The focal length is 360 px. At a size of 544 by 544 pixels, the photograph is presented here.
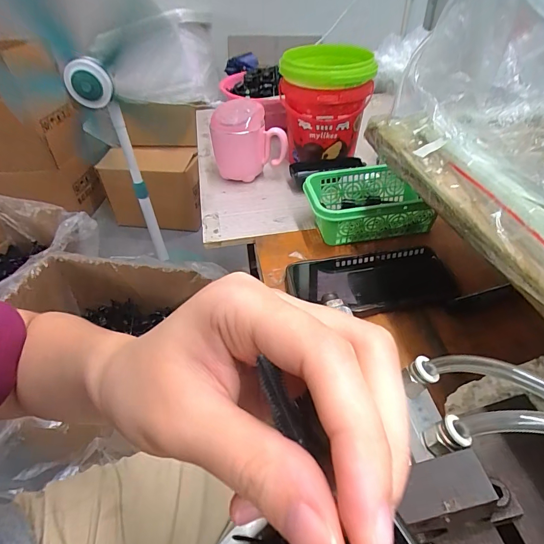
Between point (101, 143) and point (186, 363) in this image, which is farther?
point (101, 143)

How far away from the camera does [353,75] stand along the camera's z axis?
17.89 inches

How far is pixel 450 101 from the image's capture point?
0.291m

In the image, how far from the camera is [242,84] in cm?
66.7

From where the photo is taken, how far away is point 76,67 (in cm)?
80.7

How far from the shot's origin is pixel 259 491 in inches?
3.34

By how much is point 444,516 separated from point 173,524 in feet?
0.985

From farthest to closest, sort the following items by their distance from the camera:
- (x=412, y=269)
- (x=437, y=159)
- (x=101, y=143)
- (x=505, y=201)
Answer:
(x=101, y=143) > (x=412, y=269) > (x=437, y=159) > (x=505, y=201)

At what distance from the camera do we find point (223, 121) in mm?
491

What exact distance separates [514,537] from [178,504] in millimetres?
287

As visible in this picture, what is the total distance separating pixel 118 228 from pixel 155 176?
14.90 inches

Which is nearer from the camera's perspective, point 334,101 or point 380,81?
point 334,101

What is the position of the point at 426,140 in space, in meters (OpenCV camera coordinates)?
(0.132, -0.113, 0.300)

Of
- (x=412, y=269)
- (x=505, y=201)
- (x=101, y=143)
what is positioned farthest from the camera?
(x=101, y=143)

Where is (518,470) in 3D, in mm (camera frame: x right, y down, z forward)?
(135, 109, 194)

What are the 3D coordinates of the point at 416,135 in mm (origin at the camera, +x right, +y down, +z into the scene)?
(127, -121, 311)

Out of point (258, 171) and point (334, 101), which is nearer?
point (334, 101)

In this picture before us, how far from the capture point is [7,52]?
166.8 cm

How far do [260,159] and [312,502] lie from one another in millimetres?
495

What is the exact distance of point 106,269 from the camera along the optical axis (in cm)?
84.1

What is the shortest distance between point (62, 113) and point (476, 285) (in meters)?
1.874

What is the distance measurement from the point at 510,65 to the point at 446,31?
108mm

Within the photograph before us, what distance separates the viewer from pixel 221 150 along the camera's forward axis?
512 mm
